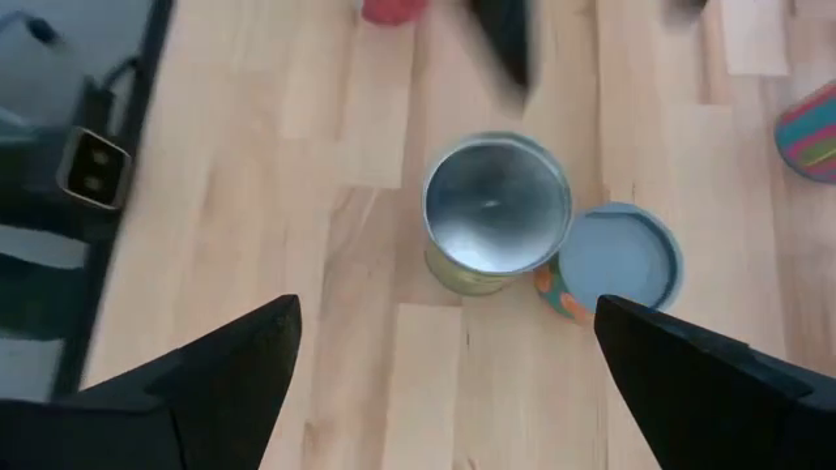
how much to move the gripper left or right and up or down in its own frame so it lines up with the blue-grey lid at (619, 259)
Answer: right by 0.099 metres, down by 0.036 metres
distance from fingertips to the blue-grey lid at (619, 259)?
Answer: 0.155 metres
